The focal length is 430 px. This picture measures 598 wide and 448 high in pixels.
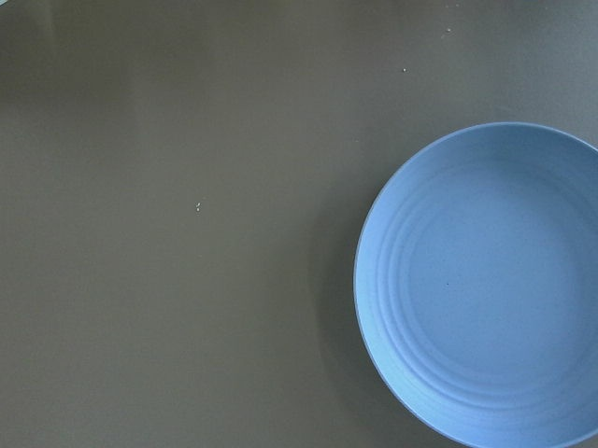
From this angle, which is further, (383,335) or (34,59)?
(34,59)

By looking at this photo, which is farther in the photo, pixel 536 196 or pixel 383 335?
pixel 536 196

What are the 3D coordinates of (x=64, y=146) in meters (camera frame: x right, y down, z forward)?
(-0.172, -0.059, 0.316)

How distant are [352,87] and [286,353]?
0.671ft

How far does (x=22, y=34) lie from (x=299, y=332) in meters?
0.303

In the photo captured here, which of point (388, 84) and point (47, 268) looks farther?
point (388, 84)

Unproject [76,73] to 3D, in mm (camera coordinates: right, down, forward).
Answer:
(-166, -114, 322)

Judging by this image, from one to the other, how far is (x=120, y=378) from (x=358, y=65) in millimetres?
288

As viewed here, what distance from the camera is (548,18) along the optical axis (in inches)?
13.59

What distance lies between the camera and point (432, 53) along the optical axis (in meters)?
0.338

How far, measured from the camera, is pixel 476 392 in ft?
1.002

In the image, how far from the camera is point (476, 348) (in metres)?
0.311

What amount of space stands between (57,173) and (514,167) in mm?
335

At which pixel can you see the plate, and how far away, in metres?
(486, 279), 0.317 metres

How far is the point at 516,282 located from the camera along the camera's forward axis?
31.8 centimetres

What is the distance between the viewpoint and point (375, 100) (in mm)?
332

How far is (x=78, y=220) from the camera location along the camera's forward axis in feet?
1.023

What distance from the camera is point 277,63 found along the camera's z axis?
33.0 cm
